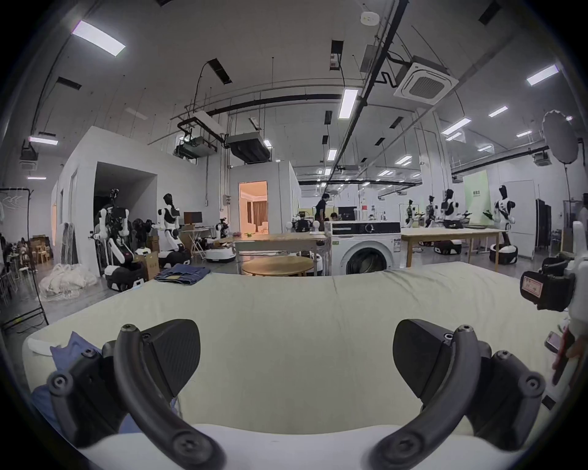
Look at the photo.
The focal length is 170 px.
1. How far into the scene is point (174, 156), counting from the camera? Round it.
Approx. 427 cm.
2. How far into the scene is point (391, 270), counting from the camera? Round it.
Approx. 90 cm.
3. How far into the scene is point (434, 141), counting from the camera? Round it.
Approx. 467 cm.
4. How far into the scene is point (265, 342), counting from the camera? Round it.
Approx. 38 cm.
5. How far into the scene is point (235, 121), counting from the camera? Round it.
Approx. 560 cm.
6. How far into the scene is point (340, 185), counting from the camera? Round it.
Approx. 773 cm.
